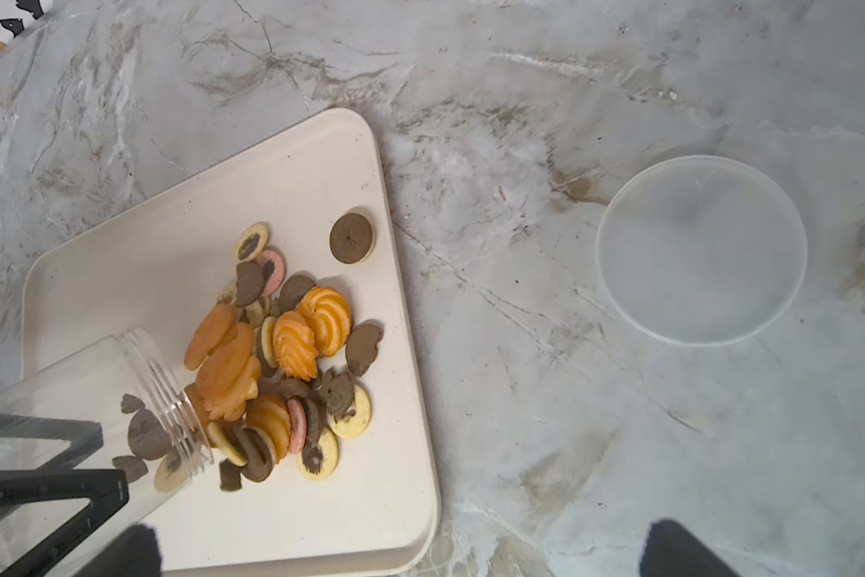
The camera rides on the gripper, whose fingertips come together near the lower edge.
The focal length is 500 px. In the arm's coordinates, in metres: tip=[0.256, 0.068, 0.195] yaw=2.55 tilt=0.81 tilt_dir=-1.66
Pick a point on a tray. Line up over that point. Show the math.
Tray: at (144, 270)
Spot straight below the gripper: (565, 451)
Gap right in the image ~ -0.326 m
Gap up in the image ~ 0.114 m
Image right, in the arm's axes = (cos(yaw), sin(yaw)) = (cos(2.55), sin(2.55)) = (-0.830, 0.558)
Image up, in the arm's axes = (-sin(yaw), cos(yaw)) = (-0.558, -0.830)
Move = gap right * image right + gap up * image up = -0.326 * (-0.830, 0.558) + 0.114 * (-0.558, -0.830) = (0.207, -0.277) m
Target = tip + move = (0.256, 0.068) + (0.207, -0.277) = (0.463, -0.209) m
Distance to move = sqrt(0.207**2 + (-0.277)**2) = 0.346 m
Lined up before moving (within 0.02 m)? 0.346 >= 0.02, so no
